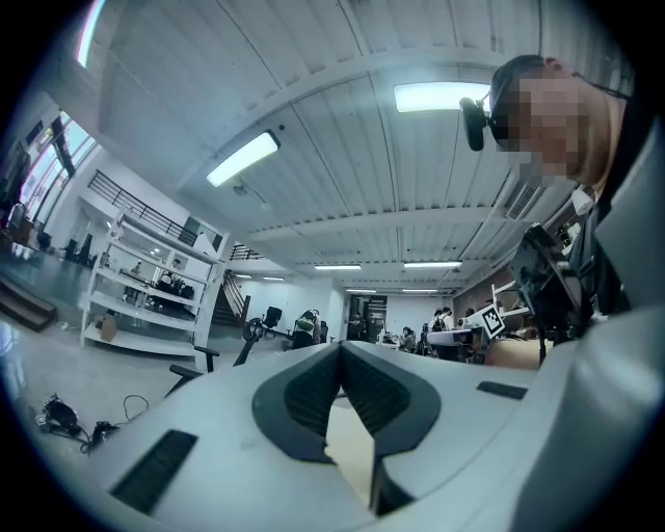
Tell me the distance from the viewpoint to the surface at column 234, row 174. Report lengths in metres. Format: JSON

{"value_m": 2.1}

Give the depth of the surface at column 265, row 215 relative to the camera. Report lengths in metres. Format: JSON

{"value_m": 4.0}

Give the depth of the surface at column 229, row 180 relative to the camera. Report lengths in metres. Format: JSON

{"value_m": 2.8}

Between the surface at column 447, row 171 and the surface at column 268, row 130, which is nearer the lens? Format: JSON

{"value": "surface at column 268, row 130"}

The surface at column 229, row 217 vs the surface at column 472, row 222, which is nearer the lens? Format: JSON

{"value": "surface at column 472, row 222"}

